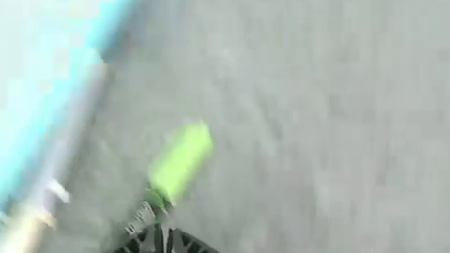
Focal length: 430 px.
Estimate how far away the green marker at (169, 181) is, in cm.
19.4
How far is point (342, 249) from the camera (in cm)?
22.5
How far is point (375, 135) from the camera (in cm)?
25.8
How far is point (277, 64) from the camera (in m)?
0.25
